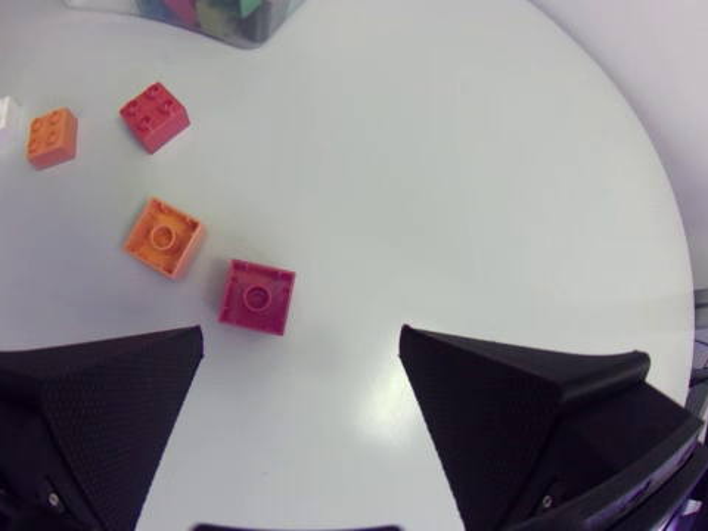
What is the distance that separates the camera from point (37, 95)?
14.3cm

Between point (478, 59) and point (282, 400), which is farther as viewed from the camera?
point (478, 59)

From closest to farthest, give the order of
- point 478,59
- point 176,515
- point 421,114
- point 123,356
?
1. point 123,356
2. point 176,515
3. point 421,114
4. point 478,59

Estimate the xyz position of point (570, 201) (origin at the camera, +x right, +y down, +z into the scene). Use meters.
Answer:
(0.199, -0.054, 0.256)

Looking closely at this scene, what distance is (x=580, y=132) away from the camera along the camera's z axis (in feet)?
0.929

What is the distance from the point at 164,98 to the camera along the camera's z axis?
0.505ft

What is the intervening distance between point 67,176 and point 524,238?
1.054 ft

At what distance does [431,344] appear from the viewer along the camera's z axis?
91 mm

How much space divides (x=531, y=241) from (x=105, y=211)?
0.292m

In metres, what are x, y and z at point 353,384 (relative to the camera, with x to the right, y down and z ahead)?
(0.001, 0.067, 0.182)

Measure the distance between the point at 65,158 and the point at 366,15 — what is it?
0.845 ft

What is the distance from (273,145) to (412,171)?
9.0 centimetres

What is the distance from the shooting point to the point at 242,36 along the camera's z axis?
0.179m

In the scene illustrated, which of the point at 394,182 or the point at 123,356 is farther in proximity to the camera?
the point at 394,182

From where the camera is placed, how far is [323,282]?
185mm

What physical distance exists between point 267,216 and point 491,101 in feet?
0.697

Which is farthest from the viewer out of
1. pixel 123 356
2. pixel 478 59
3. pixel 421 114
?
pixel 478 59

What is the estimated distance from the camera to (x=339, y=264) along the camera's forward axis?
0.189m

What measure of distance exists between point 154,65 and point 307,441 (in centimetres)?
26.5

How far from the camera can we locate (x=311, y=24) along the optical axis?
0.690 feet

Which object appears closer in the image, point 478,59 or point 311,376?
point 311,376

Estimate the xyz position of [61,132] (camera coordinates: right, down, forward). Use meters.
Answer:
(-0.175, -0.081, 0.133)

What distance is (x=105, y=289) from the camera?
0.150m
